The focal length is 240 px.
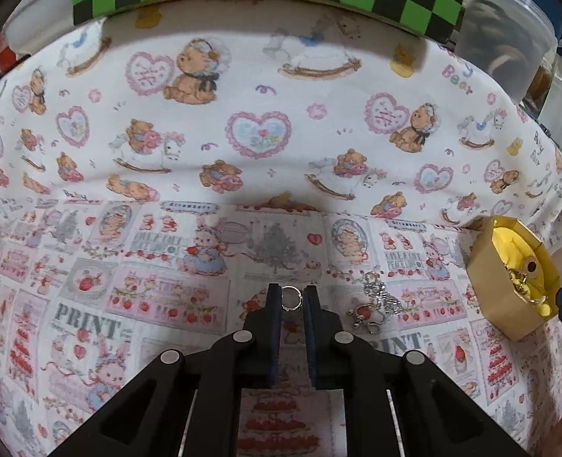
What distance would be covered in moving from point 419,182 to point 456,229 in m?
0.090

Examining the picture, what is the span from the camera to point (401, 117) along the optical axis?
0.114 metres

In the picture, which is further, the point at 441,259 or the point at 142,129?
the point at 441,259

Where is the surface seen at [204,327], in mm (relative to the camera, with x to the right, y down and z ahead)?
(-40, 51, 110)

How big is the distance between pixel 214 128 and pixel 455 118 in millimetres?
152

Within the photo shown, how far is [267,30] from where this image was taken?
0.080m

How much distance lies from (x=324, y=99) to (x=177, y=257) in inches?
4.86

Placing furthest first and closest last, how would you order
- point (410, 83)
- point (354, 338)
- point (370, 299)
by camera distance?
point (370, 299)
point (410, 83)
point (354, 338)

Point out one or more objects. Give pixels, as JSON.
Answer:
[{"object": "ring", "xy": [291, 298]}]

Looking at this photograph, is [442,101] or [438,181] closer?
[442,101]

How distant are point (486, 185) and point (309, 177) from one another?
169 mm

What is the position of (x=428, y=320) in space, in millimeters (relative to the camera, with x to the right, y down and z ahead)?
(99, 62, 127)

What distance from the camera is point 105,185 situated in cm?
14.6

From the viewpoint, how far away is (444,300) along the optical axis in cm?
13.8

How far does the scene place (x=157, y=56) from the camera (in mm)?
82

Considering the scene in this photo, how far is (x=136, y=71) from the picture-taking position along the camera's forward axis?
0.281 feet

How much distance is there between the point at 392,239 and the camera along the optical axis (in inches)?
6.60

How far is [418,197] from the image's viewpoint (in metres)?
0.165
